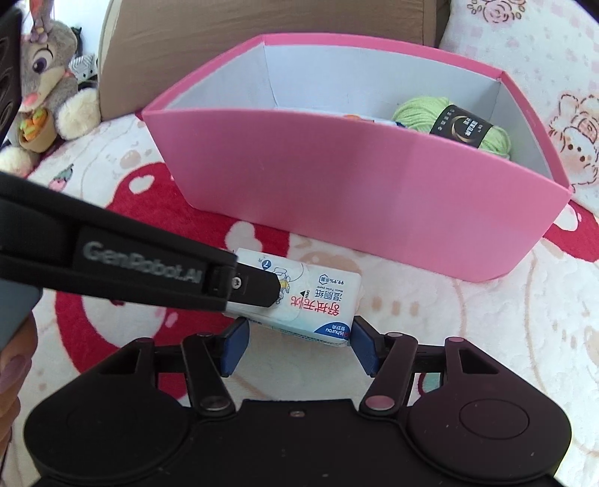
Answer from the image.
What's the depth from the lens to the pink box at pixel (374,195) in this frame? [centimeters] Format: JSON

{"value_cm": 15.1}

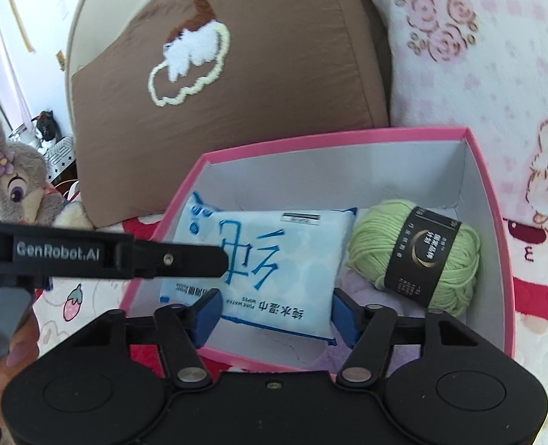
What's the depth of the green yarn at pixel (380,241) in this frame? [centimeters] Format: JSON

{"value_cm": 19.9}

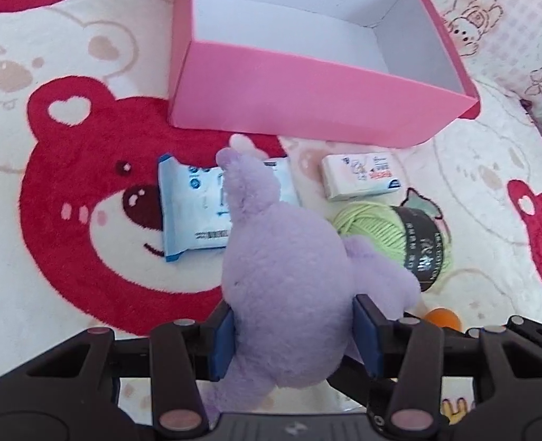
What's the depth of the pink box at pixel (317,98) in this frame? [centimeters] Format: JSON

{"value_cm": 31.9}

